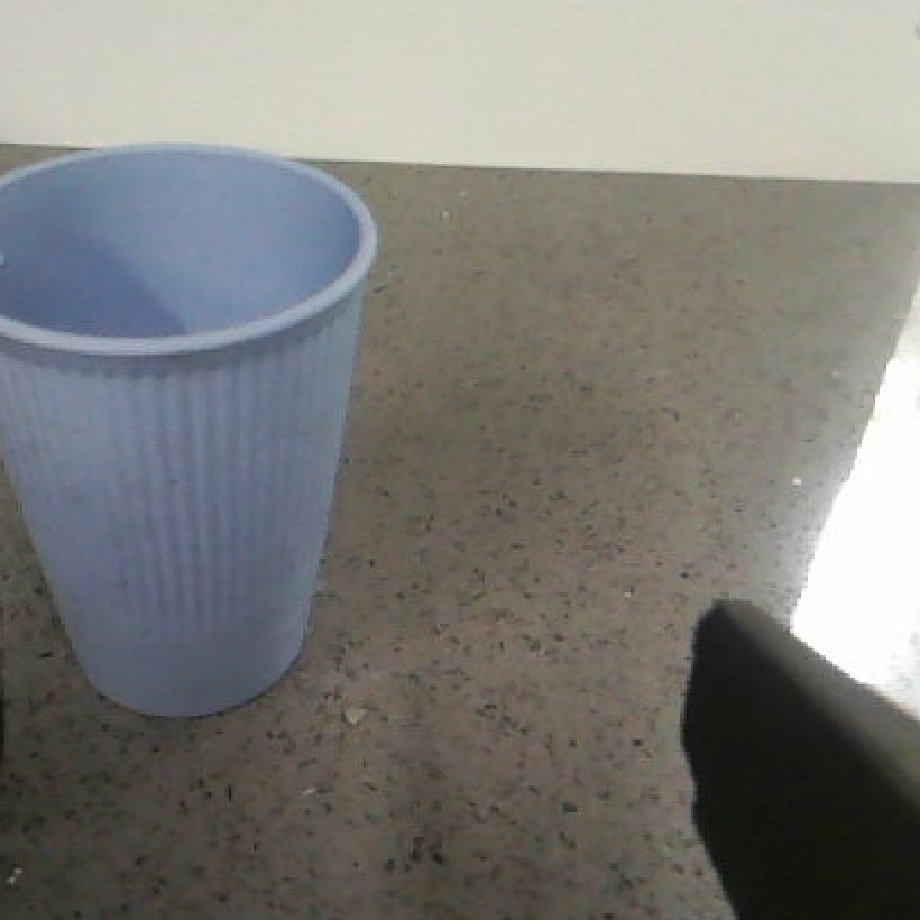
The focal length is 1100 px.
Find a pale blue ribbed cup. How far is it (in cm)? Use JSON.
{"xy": [155, 301], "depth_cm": 25.7}
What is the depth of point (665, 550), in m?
0.295
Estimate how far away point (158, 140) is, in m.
0.505
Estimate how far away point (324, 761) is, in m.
0.239
